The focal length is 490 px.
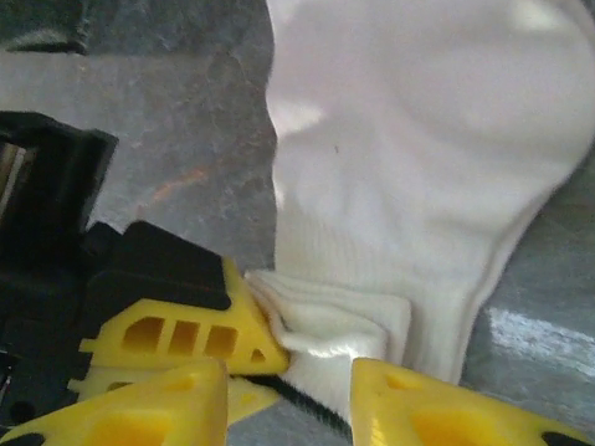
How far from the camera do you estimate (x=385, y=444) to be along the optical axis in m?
0.066

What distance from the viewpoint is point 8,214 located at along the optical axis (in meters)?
0.118

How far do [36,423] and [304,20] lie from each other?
0.411ft

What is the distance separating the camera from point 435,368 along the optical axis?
0.136 meters

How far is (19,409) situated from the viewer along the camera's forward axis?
0.397 ft

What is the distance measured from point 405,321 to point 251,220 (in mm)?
79

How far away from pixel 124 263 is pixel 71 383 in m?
0.032

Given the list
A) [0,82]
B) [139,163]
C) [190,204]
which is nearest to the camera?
[190,204]

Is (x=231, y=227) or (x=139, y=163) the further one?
(x=139, y=163)

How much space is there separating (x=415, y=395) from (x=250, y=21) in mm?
138

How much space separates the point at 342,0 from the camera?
0.440 feet

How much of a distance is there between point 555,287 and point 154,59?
187 mm

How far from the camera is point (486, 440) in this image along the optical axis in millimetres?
69

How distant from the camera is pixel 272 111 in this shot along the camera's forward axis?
0.162 meters

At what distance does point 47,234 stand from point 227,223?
8.2 centimetres

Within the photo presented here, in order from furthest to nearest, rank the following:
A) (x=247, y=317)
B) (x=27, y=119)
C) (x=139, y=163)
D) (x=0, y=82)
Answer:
(x=0, y=82) > (x=139, y=163) > (x=247, y=317) > (x=27, y=119)

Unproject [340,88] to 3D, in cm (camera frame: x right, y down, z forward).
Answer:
(1.3, -3.9, 14.1)

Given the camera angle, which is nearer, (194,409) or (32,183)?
(194,409)

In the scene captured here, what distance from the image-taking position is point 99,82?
265mm

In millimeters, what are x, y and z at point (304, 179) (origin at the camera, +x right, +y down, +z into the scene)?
(2, -14, 154)

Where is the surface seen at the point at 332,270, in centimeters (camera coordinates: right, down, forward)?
(1.1, 1.4, 15.1)

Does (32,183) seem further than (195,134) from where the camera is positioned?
No

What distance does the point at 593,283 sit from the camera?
4.22 inches
